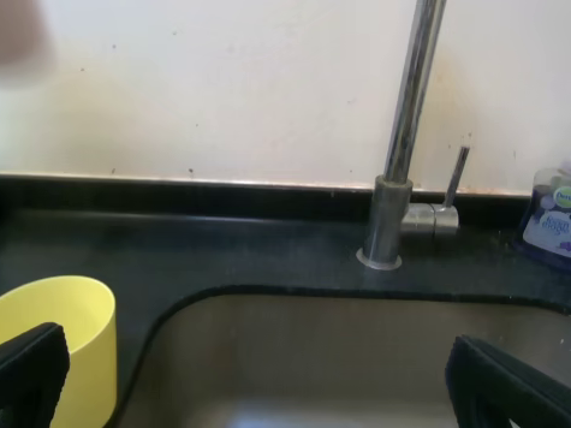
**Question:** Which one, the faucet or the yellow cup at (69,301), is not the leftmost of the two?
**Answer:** the faucet

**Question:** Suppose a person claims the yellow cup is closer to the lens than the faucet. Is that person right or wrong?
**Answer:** right

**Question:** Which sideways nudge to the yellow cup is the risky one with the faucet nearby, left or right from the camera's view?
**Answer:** right

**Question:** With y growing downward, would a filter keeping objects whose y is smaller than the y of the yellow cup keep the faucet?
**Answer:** yes

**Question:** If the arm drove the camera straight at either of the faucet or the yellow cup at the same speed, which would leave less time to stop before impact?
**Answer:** the yellow cup

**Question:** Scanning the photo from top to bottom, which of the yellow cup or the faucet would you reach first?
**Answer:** the faucet

